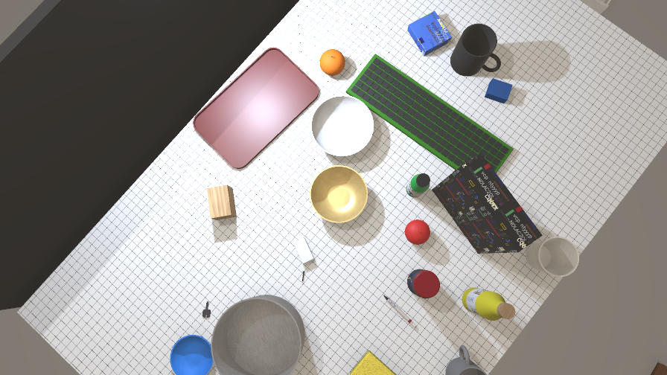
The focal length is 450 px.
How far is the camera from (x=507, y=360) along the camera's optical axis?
1906 mm

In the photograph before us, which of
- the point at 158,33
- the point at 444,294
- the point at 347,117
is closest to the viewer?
the point at 158,33

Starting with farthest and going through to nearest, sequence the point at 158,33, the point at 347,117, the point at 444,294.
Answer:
the point at 347,117, the point at 444,294, the point at 158,33

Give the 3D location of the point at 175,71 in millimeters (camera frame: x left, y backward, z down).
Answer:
(364, -1031, -266)

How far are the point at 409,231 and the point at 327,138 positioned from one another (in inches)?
12.50

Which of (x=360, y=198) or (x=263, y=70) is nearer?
(x=360, y=198)

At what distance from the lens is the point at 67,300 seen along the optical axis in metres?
1.127

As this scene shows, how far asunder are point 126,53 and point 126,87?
3.54 inches

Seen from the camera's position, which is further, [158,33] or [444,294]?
[444,294]

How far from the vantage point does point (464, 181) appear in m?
0.878

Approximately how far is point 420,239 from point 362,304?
0.213 metres

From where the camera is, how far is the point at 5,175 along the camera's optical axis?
822 millimetres

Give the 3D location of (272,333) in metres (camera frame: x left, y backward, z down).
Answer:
(0.150, -1.093, 0.357)

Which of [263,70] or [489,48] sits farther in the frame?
[263,70]

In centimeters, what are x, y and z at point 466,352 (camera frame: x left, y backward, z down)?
(-29.7, -100.1, 36.8)

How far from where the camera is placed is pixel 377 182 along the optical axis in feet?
3.758

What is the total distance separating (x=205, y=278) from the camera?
1.123m

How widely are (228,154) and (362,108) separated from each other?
36.9cm

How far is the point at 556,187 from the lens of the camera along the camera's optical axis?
112.7cm

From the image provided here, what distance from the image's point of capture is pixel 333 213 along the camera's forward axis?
112.4 cm

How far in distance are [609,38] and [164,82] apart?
1136 millimetres

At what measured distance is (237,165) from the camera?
116.2 centimetres

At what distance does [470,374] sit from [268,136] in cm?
76.8
